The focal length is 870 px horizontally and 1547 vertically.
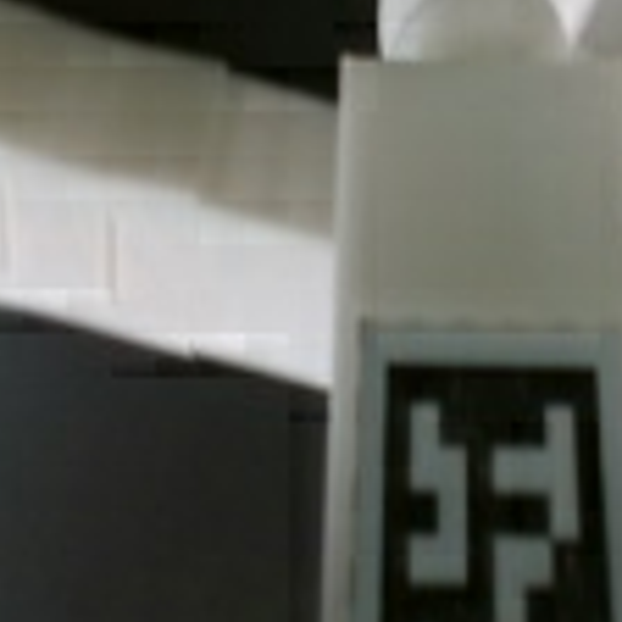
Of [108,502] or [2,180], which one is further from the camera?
[108,502]

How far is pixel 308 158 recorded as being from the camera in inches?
6.97

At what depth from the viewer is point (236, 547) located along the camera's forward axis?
0.768 feet

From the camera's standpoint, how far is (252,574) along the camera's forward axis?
0.237 meters

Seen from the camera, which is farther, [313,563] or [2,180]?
[313,563]

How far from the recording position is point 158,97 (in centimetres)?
18.0

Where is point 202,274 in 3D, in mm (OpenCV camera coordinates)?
(-20, -4, 169)

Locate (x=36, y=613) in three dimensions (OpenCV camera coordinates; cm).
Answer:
(-7.3, 4.6, 25.0)

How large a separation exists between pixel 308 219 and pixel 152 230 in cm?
2.8

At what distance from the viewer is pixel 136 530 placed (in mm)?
235

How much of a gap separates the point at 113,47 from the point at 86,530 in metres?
0.082

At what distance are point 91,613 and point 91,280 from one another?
0.303ft

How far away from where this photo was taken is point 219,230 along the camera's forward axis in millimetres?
166

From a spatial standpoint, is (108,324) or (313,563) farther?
(313,563)

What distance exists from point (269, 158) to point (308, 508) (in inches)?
2.73

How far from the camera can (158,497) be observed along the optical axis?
0.231 metres

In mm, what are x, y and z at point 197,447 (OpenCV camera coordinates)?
(-28, 19, 224)

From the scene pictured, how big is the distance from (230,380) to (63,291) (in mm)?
52

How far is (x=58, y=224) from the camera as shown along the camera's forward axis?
0.169 metres

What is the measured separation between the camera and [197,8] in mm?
186
